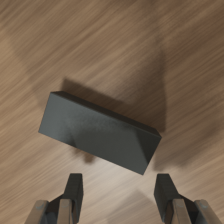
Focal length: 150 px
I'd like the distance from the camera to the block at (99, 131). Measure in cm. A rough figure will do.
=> 11
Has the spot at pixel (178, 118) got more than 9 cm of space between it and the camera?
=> yes
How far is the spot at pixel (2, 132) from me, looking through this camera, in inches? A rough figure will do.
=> 6
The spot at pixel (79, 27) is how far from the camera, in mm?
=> 123
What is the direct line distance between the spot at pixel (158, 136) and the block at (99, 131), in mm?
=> 44
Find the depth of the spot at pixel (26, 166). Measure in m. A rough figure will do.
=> 0.15
